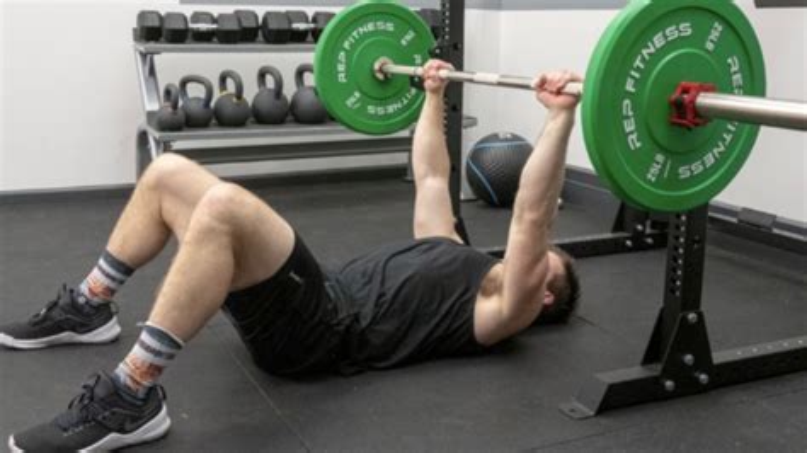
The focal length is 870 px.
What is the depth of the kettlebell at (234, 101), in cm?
412.9
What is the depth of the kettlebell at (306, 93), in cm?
427.7
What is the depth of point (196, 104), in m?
4.043
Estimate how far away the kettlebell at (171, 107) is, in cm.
390.6
